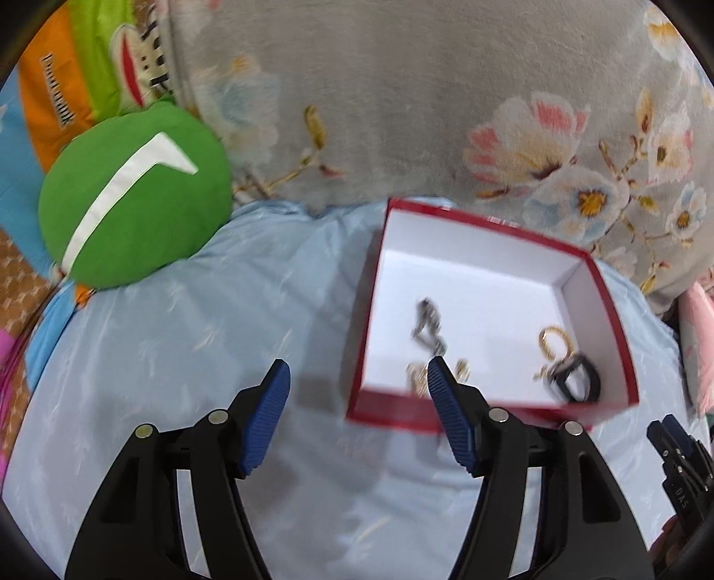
Question: For my depth test, please say which of the point at <378, 66> and the point at <156, 239> is the farther object. Reply in plain English.
Answer: The point at <156, 239> is further away.

Question: For my depth test, please say which of the point at <396, 232> and the point at <382, 329> is the farther object. Reply in plain English.
Answer: The point at <396, 232> is further away.

Question: For my depth test, please say which of the point at <445, 467> and the point at <367, 97> is the farther object. Reply in plain English.
Answer: The point at <367, 97> is further away.

Question: How far does the camera sit from the point at <392, 312>? Reply in plain English.
Answer: That's 12.8 inches.

